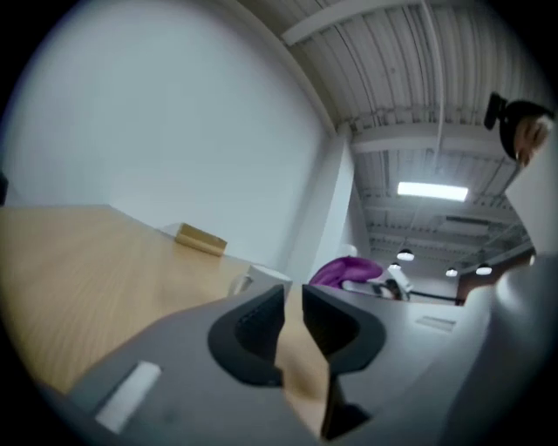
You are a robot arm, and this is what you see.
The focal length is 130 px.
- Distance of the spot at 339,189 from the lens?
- The camera is separated from the spot at 339,189 by 53 inches.
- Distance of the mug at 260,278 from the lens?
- The camera is separated from the mug at 260,278 by 8 inches.
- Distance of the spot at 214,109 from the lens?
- The camera is separated from the spot at 214,109 by 23 inches.
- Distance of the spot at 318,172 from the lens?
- The camera is separated from the spot at 318,172 by 57 inches.
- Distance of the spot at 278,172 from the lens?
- The camera is separated from the spot at 278,172 by 40 inches.
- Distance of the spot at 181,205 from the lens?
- The camera is separated from the spot at 181,205 by 22 inches.
